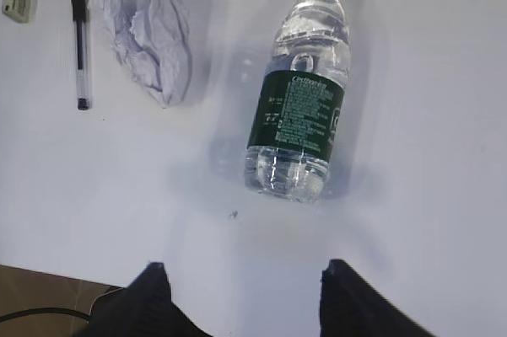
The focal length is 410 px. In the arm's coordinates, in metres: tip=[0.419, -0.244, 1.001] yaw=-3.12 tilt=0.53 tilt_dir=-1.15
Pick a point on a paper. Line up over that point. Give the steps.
Paper: at (148, 29)
Spot straight below the gripper: (295, 233)
Gap right in the picture ≈ -0.109 m
Gap up in the picture ≈ 0.159 m
Picture right, in the arm's axes = (cos(yaw), sin(yaw)) = (cos(-3.12), sin(-3.12)) = (-1.000, -0.022)
Picture up, in the arm's axes = (-sin(yaw), cos(yaw)) = (0.022, -1.000)
Move = gap right × picture right + gap up × picture up = -0.109 × (-1.000, -0.022) + 0.159 × (0.022, -1.000) = (0.112, -0.157) m
New position = tip + move = (0.419, -0.244) + (0.112, -0.157) = (0.531, -0.401) m
Distance to move = √(0.112² + (-0.157)²) = 0.193 m
Lined up to begin with (within 0.02 m)? 0.193 ≥ 0.02, so no
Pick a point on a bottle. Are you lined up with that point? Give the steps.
Bottle: at (292, 134)
Spot straight below the gripper: (295, 233)
Gap right in the picture ≈ 0.003 m
Gap up in the picture ≈ 0.069 m
Picture right, in the arm's axes = (cos(yaw), sin(yaw)) = (cos(-3.12), sin(-3.12)) = (-1.000, -0.022)
Picture up, in the arm's axes = (-sin(yaw), cos(yaw)) = (0.022, -1.000)
Move = gap right × picture right + gap up × picture up = 0.003 × (-1.000, -0.022) + 0.069 × (0.022, -1.000) = (-0.001, -0.069) m
New position = tip + move = (0.419, -0.244) + (-0.001, -0.069) = (0.418, -0.313) m
Distance to move = √((-0.001)² + (-0.069)²) = 0.069 m
Lined up (within 0.02 m)? 0.069 ≥ 0.02, so no
